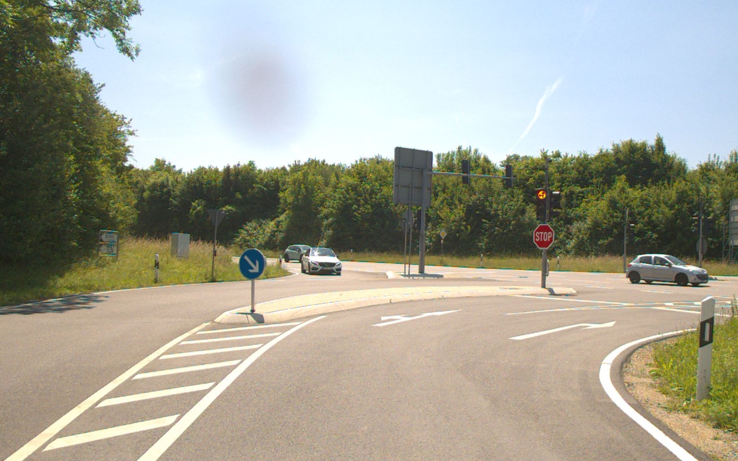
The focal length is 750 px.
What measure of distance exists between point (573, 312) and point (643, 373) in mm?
8847

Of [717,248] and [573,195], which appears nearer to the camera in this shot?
[717,248]

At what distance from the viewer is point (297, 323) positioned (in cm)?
1450

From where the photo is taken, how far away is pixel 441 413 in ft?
21.6

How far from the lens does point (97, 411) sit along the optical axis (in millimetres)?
6664

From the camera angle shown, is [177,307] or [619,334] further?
[177,307]

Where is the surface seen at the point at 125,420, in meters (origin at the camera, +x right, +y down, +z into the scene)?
(-2.02, 1.51, 6.31)

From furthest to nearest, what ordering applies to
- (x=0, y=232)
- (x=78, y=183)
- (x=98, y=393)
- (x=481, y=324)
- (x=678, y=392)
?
(x=78, y=183), (x=0, y=232), (x=481, y=324), (x=678, y=392), (x=98, y=393)

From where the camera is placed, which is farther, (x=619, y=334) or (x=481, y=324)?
(x=481, y=324)

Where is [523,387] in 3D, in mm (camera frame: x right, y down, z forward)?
(1640, 1585, 7904)

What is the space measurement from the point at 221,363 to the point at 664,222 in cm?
6346

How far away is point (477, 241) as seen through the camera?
7379 cm

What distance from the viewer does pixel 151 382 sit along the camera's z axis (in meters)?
7.94

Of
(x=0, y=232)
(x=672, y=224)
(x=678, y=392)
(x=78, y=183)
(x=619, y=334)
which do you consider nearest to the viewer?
(x=678, y=392)

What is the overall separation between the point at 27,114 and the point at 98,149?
31.1 feet

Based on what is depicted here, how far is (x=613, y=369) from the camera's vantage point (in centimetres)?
921

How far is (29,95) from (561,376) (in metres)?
19.8

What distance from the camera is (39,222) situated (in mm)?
24417

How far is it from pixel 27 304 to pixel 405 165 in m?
26.5

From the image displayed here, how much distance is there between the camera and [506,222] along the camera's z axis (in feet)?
243

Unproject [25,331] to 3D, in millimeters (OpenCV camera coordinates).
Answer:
(-5656, 1594, 12575)

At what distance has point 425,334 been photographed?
12579 mm

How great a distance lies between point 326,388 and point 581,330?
7441mm
